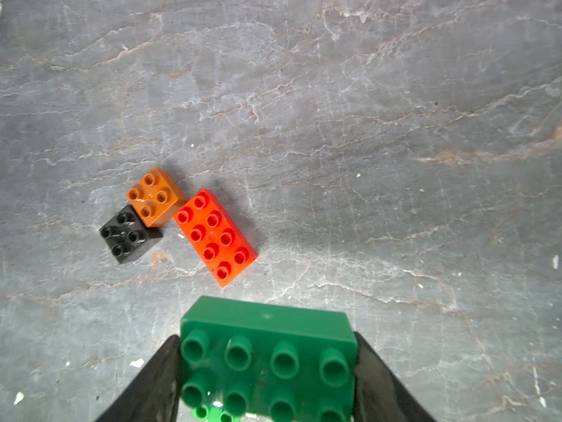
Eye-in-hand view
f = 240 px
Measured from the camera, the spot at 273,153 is 7.6 in away.
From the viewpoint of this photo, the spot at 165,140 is 7.7 in away.
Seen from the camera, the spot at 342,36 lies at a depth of 7.6 in.
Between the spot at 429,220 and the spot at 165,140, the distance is 8.6 in.
